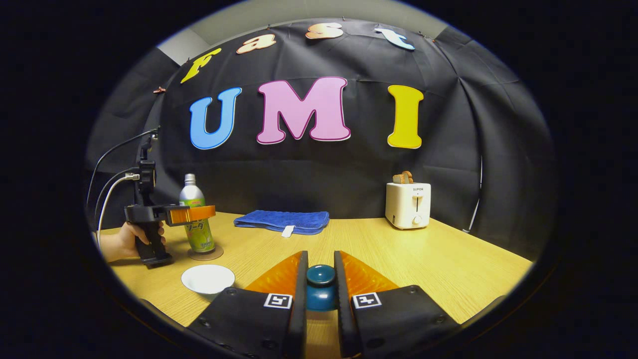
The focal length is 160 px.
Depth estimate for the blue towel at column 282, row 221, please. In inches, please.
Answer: The depth is 23.2 in.
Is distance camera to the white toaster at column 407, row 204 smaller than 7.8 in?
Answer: No
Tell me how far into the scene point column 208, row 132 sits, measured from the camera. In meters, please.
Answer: It's roughly 0.613 m from the lens.
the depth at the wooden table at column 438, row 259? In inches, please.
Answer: 9.3 in or so.
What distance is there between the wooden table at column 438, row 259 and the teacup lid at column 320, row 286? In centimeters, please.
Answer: Around 31.3 cm.
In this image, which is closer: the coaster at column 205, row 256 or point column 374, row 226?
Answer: The coaster at column 205, row 256 is closer to the camera.
